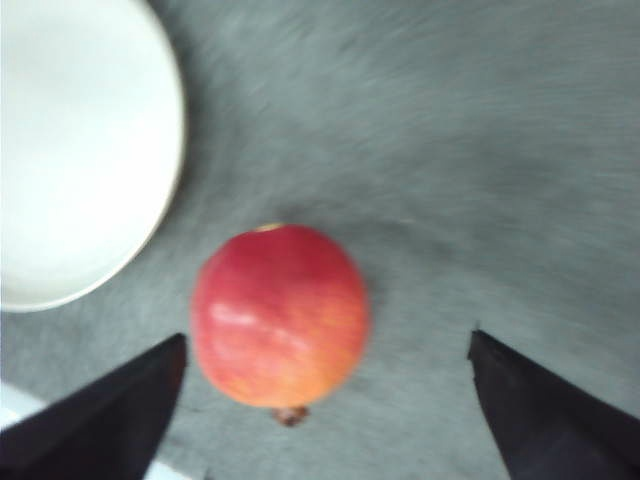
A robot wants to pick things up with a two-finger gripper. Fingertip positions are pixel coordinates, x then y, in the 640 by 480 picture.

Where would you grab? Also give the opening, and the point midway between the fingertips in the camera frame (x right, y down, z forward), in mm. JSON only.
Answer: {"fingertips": [[248, 215], [329, 408]], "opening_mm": 90, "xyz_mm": [-18, 31, 196]}

